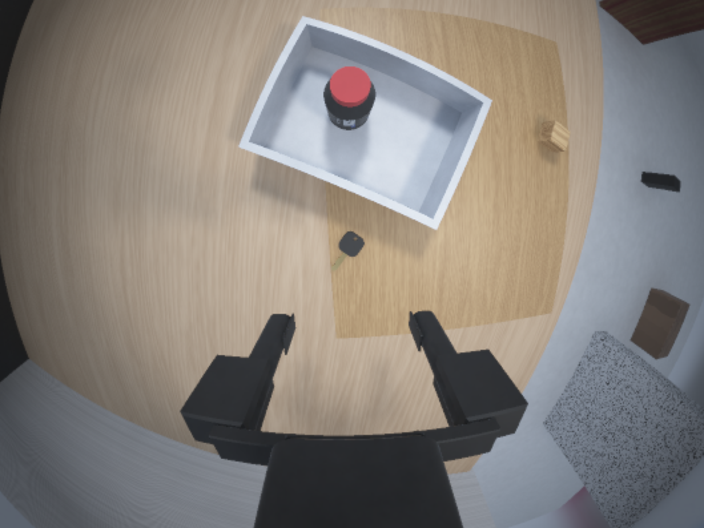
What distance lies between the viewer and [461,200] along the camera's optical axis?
0.29 meters

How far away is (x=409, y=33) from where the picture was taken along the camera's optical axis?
23.4 cm

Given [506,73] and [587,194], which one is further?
[587,194]

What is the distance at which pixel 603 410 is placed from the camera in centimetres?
112.0

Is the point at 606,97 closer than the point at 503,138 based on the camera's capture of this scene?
No

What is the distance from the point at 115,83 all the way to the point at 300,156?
303mm

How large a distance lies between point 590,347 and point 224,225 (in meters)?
2.18

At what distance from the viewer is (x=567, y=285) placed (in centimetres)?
33.3

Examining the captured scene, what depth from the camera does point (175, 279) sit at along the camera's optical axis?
315 millimetres

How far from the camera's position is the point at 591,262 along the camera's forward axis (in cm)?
123.4

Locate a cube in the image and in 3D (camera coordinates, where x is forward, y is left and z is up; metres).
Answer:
(554, 136), at (0.243, -0.233, 0.144)

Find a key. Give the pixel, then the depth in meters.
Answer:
(349, 248), 0.303 meters

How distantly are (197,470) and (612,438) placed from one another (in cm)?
208.5

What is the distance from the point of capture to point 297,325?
33.5cm

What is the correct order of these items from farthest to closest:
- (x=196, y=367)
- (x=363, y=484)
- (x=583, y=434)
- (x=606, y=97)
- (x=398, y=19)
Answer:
(x=583, y=434), (x=606, y=97), (x=196, y=367), (x=398, y=19), (x=363, y=484)

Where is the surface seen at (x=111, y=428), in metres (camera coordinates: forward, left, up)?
(0.370, 0.508, -0.355)

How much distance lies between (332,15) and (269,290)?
0.33 meters

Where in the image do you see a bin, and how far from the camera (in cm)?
(397,134), 26.8 cm

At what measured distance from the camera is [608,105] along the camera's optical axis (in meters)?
0.95

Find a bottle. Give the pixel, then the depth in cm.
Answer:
[349,95], 17.9 cm

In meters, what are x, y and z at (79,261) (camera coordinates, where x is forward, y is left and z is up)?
(0.303, 0.437, -0.003)
